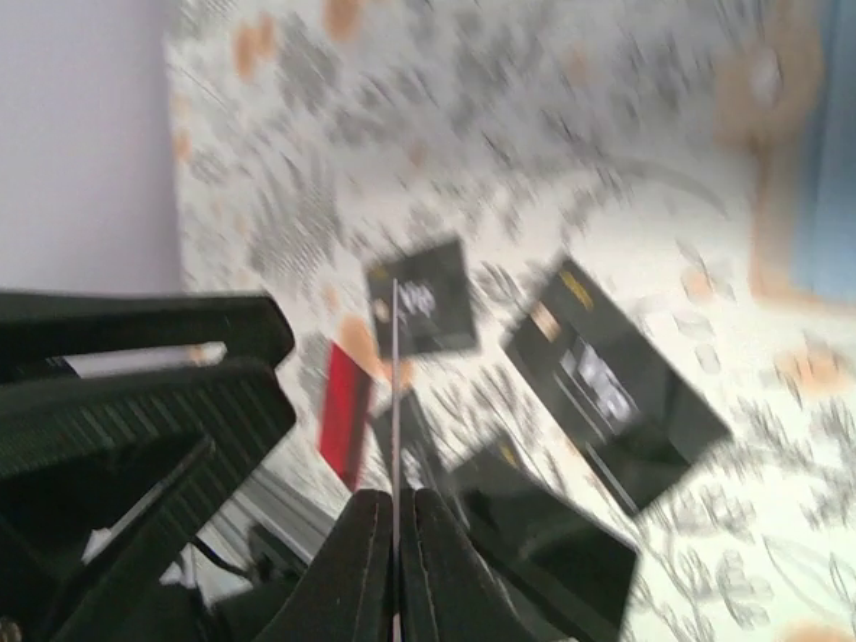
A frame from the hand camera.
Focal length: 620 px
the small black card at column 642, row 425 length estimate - 81 millimetres
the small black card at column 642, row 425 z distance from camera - 211 millimetres
